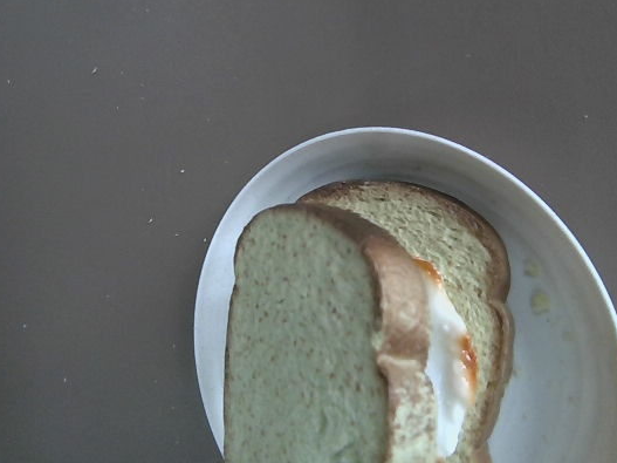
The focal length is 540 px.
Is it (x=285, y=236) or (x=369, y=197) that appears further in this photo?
(x=369, y=197)

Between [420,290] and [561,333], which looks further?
[561,333]

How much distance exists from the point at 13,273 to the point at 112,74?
0.19 m

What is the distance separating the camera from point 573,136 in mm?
205

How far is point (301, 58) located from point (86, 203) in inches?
7.83

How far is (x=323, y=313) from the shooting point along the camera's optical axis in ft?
0.44

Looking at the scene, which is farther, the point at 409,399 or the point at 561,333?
the point at 561,333

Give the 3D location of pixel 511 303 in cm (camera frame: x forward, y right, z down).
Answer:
(22.0, 8.3, 2.9)

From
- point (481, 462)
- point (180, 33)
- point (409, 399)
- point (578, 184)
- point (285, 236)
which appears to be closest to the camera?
point (409, 399)

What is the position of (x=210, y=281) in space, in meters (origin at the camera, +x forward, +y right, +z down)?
(0.286, -0.051, 0.026)

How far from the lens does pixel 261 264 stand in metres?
0.16

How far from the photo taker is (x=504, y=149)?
0.22 meters

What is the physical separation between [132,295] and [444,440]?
22.7cm

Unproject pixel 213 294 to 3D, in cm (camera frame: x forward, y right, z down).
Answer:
(28.8, -5.0, 3.3)

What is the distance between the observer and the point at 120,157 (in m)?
0.36

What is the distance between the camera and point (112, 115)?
36.2 centimetres

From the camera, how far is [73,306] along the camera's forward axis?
398mm

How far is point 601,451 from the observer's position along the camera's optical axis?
0.641 feet

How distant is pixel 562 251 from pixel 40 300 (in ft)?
1.24

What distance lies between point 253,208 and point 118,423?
20.2 centimetres

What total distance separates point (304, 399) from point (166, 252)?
0.22 m

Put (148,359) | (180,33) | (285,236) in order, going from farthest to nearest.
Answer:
(148,359) → (180,33) → (285,236)

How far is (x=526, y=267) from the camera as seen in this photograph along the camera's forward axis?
215mm
